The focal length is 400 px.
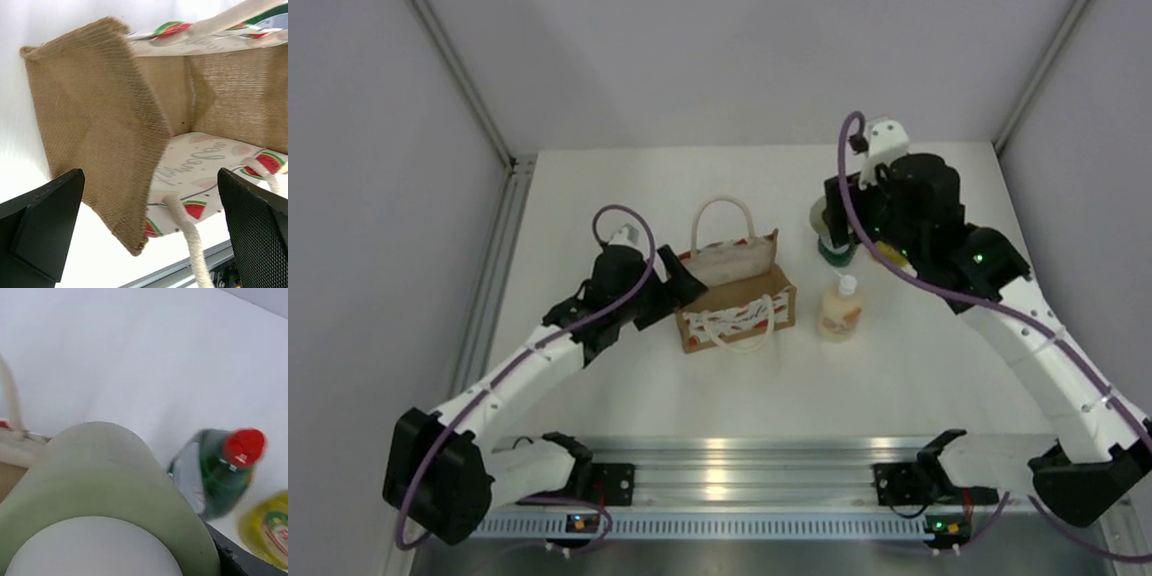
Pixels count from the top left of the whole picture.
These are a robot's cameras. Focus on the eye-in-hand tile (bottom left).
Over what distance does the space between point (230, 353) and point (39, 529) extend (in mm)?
535

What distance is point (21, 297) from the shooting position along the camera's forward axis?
1.892 feet

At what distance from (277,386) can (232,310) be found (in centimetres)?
13.5

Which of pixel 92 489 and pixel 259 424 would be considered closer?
pixel 92 489

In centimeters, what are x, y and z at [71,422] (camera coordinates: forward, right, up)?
(51.5, -9.6, 1.2)

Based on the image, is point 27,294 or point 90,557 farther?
point 27,294

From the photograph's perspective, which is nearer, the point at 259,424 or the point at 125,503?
the point at 125,503

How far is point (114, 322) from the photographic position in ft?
1.914

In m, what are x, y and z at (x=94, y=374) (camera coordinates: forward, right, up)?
(0.547, -0.069, 0.077)

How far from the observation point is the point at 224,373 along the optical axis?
580 millimetres

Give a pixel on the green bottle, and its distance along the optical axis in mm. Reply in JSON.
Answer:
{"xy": [215, 469], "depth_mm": 350}

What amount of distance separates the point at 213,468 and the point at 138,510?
0.260 m

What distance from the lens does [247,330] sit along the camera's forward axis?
24.16 inches

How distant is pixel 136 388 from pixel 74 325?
12.9cm

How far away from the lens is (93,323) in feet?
1.894

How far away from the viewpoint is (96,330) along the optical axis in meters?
0.575

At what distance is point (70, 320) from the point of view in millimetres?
574

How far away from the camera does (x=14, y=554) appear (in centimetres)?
9.7
